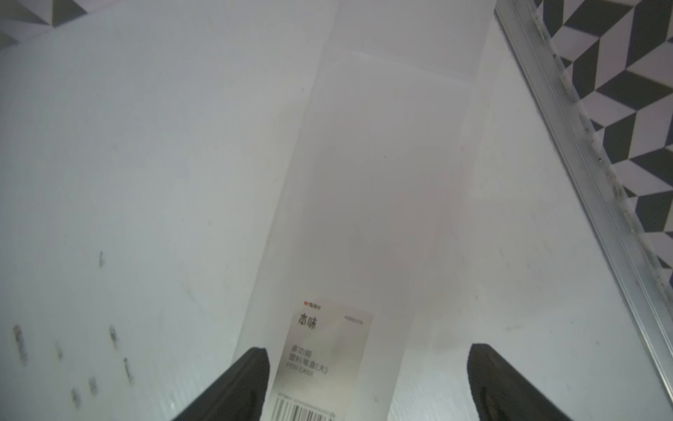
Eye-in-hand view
how far is the pencil case at (383, 182) off the gripper line vertically in the hand cam
[A] up 46 mm
[B] down 46 mm
Answer: A
how much left or right till im lined up with the pencil case at (383, 182)
Give it in mm. Roughly is fine.
Answer: Right 14 mm.
find the forward offset of the pencil case at (383, 182) from the fingertips along the approach axis
[A] 63 mm
[B] 30 mm
[C] 14 mm
Answer: A
